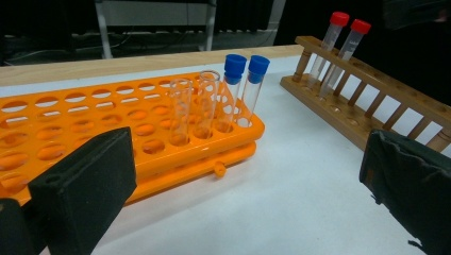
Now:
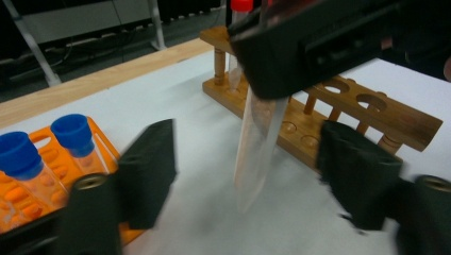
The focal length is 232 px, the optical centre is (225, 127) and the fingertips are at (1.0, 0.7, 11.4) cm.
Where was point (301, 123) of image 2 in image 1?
[362, 122]
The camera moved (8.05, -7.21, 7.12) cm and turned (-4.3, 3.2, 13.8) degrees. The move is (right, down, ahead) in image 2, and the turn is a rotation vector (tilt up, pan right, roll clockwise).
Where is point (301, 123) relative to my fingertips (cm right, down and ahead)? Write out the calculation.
Match in image 1: (362, 122)
Lens distortion: small
Corrected for the turn = (362, 122) rotated by (4.3, -3.2, -13.8) degrees = (339, 75)
Disparity in y = 75 - 123 = -48 px
Pixels from centre = 75 - 127 = -52 px
Depth = (focal length * move down - pixels from centre * move ahead) / disparity = (232 * (-7.21) - (-52) * 7.12) / (-48) = (-1672.72 - (-370.24)) / (-48) = -1302.48 / (-48) = 27.1 cm
Right of the camera = (x - centre x) * depth / focal length = (301 - 225) * 27.1 / 232 = 8.9 cm
Down from the camera = (y - centre y) * depth / focal length = (123 - 127) * 27.1 / 232 = -0.5 cm
Offset = (right, down, depth) - fingertips = (8.9, -0.5, 27.1) - (1.0, 0.7, 11.4) = (7.9, -1.2, 15.7) cm
Would the fingertips close on that exact spot? no
